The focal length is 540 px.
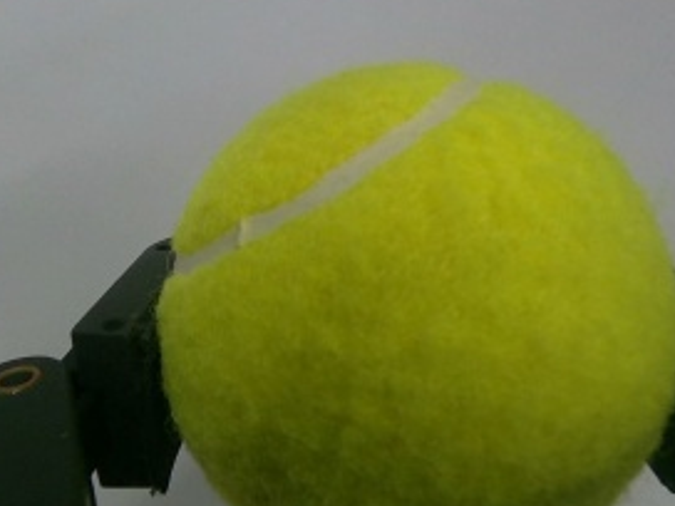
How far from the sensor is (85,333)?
0.069 metres

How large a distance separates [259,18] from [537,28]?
0.121 m

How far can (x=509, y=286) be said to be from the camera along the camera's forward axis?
0.039 metres

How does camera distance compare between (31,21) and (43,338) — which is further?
(31,21)

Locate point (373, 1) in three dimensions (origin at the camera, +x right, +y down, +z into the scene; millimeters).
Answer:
(15, -102, 220)

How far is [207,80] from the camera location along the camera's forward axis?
0.190m

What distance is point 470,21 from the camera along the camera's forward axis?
22.8cm

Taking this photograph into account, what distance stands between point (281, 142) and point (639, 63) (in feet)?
0.827

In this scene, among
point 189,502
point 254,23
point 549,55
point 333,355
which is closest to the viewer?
point 333,355

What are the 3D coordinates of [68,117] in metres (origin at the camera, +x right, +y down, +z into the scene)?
(-0.087, -0.044, 0.174)

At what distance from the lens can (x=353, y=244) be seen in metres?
0.040

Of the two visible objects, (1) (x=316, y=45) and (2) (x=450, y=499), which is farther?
(1) (x=316, y=45)

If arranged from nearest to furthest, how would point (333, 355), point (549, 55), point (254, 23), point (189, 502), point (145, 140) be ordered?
point (333, 355)
point (189, 502)
point (145, 140)
point (254, 23)
point (549, 55)

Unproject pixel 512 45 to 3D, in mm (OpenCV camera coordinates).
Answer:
(74, -87, 229)

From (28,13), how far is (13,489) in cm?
18.6

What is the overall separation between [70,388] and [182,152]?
122 mm

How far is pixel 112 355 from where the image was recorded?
0.069 meters

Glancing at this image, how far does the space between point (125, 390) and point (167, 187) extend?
0.370 feet

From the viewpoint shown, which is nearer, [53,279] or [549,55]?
[53,279]

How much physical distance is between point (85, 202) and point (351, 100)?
0.142 metres

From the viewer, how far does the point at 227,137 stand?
0.184 meters

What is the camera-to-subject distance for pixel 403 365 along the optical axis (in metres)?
0.039

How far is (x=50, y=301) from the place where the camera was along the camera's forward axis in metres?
0.153
